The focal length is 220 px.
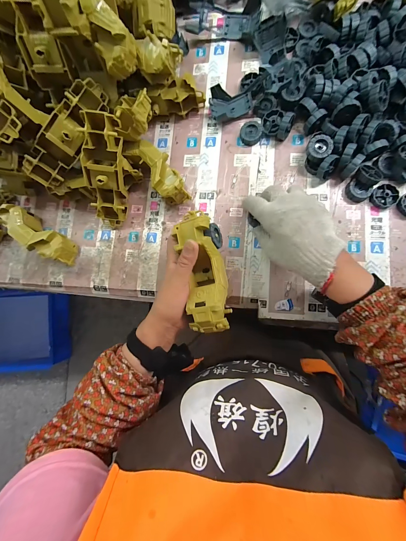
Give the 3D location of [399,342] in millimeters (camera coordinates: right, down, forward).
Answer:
(212, 78, 242)

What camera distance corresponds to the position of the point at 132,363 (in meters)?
0.311

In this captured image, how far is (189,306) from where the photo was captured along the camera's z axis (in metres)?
0.306

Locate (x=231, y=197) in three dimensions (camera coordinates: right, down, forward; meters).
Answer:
(0.052, -0.134, 0.408)

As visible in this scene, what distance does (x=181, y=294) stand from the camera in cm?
30.6

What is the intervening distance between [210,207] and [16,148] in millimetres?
364

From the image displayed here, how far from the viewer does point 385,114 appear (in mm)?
374

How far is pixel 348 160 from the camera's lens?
358 millimetres

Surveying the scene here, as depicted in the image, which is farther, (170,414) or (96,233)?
(96,233)

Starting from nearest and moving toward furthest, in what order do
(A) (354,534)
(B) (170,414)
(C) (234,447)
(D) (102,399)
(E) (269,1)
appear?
(A) (354,534) → (C) (234,447) → (B) (170,414) → (D) (102,399) → (E) (269,1)

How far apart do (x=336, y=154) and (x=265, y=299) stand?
0.863 feet

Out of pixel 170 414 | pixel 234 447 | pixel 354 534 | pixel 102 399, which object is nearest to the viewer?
pixel 354 534

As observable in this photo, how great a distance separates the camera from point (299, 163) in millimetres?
399

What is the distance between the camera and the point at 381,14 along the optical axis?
1.238ft

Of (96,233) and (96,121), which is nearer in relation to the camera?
(96,121)

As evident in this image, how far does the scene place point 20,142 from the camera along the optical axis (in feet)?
1.314

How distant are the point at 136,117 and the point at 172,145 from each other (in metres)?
0.104

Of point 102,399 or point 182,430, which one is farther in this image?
point 102,399

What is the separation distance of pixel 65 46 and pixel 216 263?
0.382 m

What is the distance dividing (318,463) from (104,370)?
0.855ft

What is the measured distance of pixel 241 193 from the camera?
1.331 feet

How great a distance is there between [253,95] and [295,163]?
0.153m

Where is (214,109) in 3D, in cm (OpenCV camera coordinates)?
(2.1, -29.9, 41.5)
